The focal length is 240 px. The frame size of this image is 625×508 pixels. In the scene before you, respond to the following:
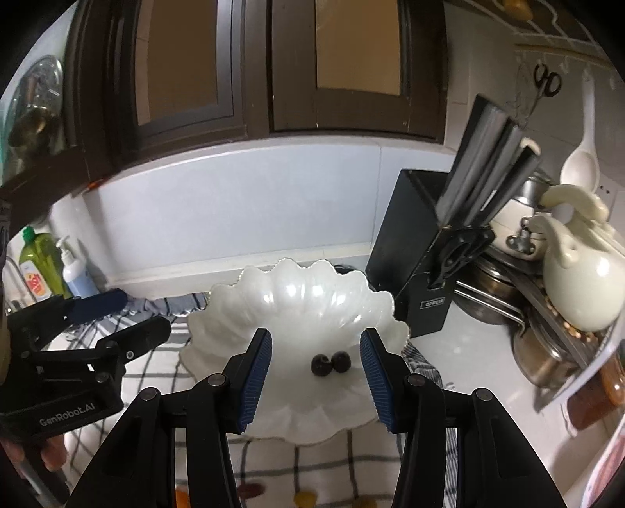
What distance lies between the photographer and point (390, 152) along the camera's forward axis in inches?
14.10

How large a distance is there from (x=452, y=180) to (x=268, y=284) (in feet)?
0.993

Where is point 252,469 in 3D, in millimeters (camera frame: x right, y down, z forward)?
(-71, 224, 192)

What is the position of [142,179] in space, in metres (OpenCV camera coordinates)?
(-0.286, -0.146, 0.301)

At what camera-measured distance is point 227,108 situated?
383 millimetres

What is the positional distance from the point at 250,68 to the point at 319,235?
1.090 ft

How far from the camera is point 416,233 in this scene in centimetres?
26.0

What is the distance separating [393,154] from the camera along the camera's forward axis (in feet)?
1.183

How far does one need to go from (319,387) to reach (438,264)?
20.8 centimetres

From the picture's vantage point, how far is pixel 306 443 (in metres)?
0.170

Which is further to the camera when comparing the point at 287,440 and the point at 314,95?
the point at 314,95

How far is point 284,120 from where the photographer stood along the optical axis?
35.5cm

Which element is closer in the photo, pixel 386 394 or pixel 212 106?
pixel 386 394

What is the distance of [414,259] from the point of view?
0.271 meters

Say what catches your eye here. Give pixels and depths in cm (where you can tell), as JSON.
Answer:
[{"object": "checked cloth", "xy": [312, 464], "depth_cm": 20.1}, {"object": "white scalloped shell-shaped bowl", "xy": [301, 301], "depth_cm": 38.6}, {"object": "black knife block", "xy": [422, 250], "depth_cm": 25.1}, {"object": "cream jug", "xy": [577, 269]}]

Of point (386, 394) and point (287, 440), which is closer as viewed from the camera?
point (386, 394)

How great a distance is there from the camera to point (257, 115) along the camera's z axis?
1.126ft

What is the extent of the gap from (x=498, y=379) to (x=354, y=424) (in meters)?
0.254
